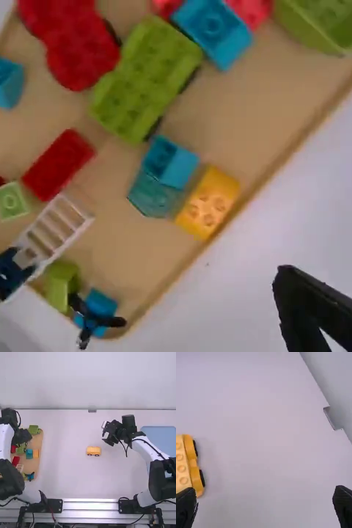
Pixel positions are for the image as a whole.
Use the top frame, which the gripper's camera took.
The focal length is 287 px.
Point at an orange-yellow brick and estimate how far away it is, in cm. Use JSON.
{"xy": [208, 203], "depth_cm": 24.0}
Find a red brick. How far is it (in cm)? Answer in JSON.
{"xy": [57, 164], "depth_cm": 25.8}
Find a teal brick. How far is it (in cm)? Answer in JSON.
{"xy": [164, 171], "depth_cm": 23.0}
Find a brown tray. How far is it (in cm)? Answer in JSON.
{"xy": [121, 249], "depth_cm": 28.5}
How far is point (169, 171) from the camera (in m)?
0.23
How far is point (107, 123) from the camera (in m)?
0.24
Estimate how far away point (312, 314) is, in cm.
7.5
